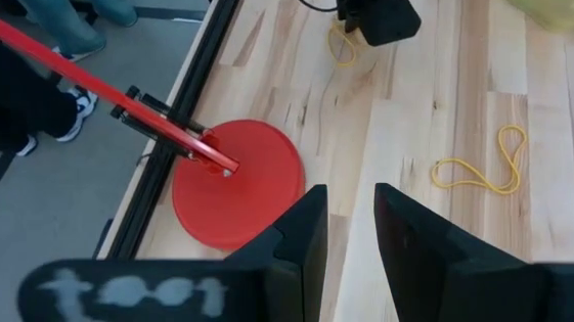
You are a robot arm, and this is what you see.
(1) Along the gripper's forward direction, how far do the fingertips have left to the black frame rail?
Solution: 0.204 m.
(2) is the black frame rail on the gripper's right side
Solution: No.
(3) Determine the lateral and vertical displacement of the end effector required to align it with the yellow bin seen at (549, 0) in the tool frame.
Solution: Right by 0.257 m and up by 0.081 m.
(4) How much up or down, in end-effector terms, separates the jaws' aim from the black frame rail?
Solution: Down by 0.162 m.
